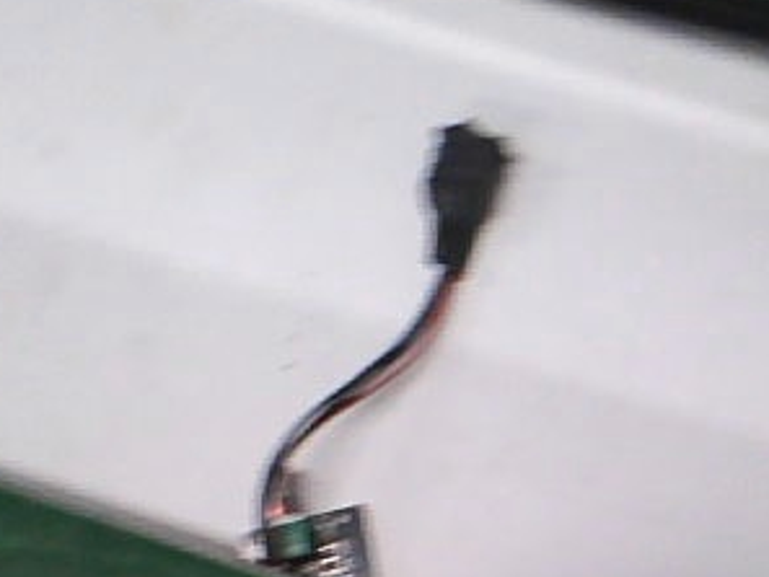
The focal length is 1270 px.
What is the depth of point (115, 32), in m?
0.392
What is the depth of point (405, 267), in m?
0.363
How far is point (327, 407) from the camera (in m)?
0.340
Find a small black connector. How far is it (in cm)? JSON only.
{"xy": [472, 161], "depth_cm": 35.1}
